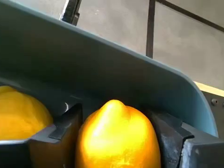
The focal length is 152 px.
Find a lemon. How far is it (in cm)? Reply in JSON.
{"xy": [116, 136], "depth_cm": 7.4}
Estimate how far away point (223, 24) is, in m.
1.822
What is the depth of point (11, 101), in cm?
9.1
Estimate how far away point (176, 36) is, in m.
1.477
